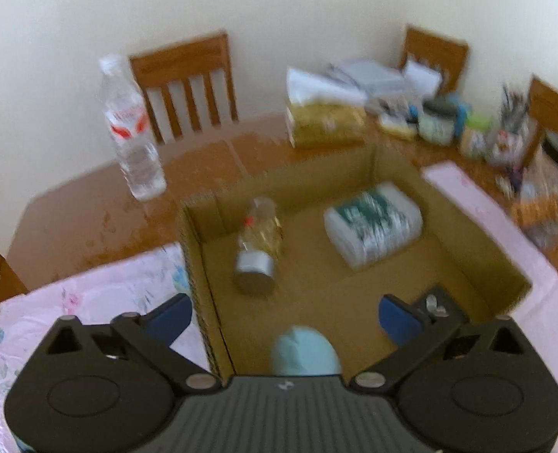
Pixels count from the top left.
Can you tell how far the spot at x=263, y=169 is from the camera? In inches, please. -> 17.2 inches.
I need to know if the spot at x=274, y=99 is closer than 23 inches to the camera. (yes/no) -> No
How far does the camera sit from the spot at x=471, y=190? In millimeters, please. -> Around 366 millimeters.
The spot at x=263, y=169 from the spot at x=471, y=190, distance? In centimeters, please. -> Somewhere around 32.7 centimeters.
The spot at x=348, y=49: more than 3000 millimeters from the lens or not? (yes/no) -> No
